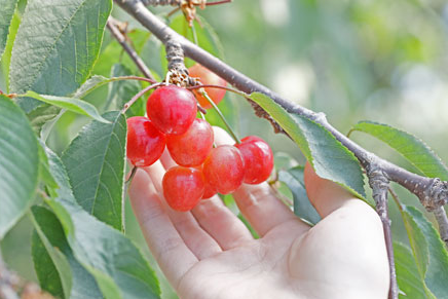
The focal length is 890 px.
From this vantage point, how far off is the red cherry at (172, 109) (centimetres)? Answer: 36.6
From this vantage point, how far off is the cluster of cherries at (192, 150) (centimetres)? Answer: 38.5
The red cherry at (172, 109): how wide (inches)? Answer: 0.8
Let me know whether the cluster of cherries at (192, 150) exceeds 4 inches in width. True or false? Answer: false
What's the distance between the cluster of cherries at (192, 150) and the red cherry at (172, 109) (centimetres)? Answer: 2.7
